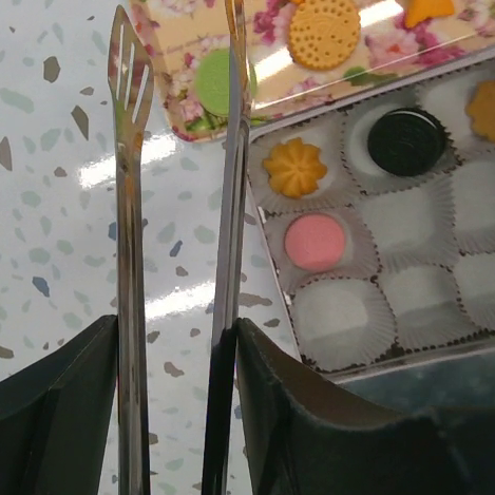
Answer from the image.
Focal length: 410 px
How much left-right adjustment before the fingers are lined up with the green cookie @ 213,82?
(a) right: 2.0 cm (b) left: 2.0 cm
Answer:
a
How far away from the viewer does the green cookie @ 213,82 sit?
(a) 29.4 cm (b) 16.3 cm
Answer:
a
